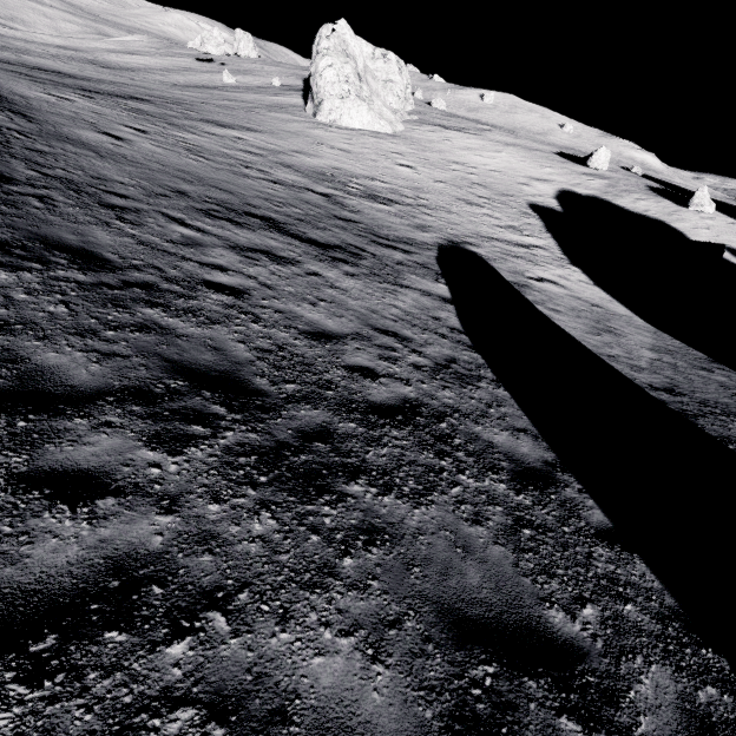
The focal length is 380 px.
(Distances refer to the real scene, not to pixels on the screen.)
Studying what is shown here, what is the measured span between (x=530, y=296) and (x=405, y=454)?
11.7 m

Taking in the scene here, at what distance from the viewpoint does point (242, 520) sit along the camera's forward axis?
3228mm

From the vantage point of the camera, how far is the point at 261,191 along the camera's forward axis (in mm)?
14427

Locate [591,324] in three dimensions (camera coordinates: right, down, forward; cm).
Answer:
(802, -154, 1360)

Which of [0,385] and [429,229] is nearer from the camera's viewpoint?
[0,385]

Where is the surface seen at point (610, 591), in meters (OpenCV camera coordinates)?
(2.50, 2.30, 3.93)

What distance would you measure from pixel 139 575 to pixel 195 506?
65 centimetres

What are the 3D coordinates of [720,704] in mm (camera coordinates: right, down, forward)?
(2961, 2833, 3226)

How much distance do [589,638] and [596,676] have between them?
1.03 feet

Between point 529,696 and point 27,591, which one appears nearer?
point 27,591

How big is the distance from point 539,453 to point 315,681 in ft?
15.0

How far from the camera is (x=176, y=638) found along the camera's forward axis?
7.78 ft

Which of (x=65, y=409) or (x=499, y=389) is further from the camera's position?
(x=499, y=389)

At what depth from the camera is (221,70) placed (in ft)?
195

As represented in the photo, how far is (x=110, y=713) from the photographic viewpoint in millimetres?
2008

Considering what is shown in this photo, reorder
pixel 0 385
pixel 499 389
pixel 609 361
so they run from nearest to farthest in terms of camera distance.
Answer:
1. pixel 0 385
2. pixel 499 389
3. pixel 609 361

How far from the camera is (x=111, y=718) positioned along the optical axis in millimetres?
1991

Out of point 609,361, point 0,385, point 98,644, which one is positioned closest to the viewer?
point 98,644

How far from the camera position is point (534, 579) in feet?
12.2

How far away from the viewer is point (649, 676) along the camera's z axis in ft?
10.7

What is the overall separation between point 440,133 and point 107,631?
41944 mm

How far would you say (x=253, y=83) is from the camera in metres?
51.2

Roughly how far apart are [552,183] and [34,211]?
33.4 metres
